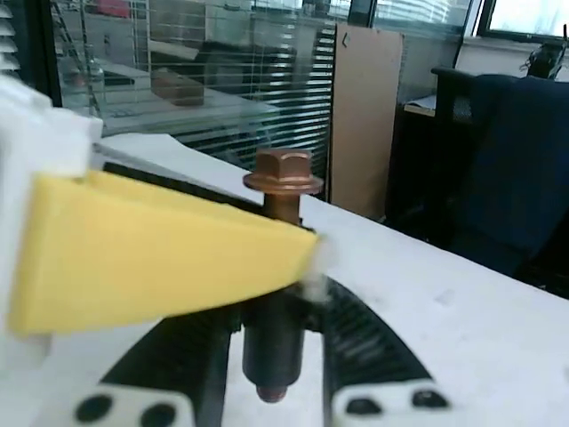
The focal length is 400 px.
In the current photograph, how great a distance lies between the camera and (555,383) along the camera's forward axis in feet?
0.950

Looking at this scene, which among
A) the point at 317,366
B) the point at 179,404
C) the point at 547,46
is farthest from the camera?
the point at 547,46

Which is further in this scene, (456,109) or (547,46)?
(547,46)

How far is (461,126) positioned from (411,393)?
576mm

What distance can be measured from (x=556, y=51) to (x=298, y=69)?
0.662 metres

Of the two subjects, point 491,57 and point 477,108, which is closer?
point 477,108

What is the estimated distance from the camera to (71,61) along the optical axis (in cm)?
72.9

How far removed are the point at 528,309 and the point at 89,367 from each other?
36.7 cm

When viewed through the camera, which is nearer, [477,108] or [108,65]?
[477,108]

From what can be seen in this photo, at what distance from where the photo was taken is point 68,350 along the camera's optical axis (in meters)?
0.273

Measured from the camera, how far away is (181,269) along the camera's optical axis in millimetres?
73

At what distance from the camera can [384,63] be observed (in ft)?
4.391

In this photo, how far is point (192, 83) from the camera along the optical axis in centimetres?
93.5

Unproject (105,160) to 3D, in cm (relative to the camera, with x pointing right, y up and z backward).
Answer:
(-5.0, 1.4, -10.7)

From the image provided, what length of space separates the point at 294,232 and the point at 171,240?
0.038 meters

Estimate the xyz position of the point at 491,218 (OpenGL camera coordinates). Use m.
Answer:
(0.246, -0.006, -0.501)

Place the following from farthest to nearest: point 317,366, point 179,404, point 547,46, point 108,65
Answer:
point 547,46 > point 108,65 > point 317,366 > point 179,404

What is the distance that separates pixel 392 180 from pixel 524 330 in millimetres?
1406

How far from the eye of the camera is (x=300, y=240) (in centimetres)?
10.3

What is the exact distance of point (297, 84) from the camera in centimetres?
119.6

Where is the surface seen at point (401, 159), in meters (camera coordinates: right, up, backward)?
(0.470, 0.236, -1.748)

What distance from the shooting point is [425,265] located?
1.390 ft

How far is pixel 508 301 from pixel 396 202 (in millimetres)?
1449
